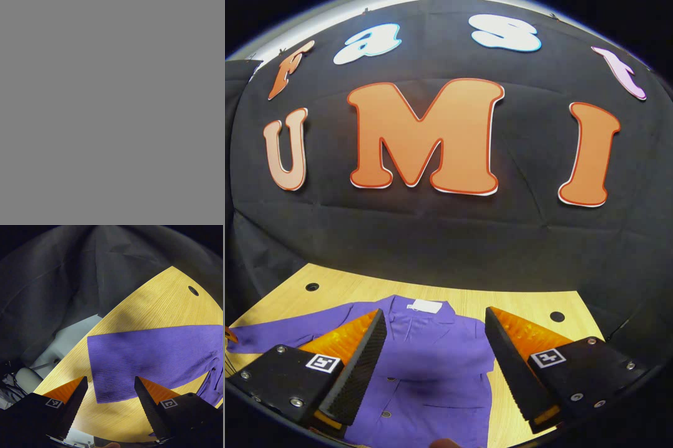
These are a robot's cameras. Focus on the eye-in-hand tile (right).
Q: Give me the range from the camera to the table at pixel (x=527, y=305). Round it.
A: 58 cm
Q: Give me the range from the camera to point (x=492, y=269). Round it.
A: 59 cm
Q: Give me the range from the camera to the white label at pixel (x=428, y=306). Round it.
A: 54 cm
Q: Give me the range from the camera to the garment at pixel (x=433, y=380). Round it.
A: 29 cm
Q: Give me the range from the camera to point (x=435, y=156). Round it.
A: 42 cm
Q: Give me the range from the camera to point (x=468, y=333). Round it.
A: 45 cm
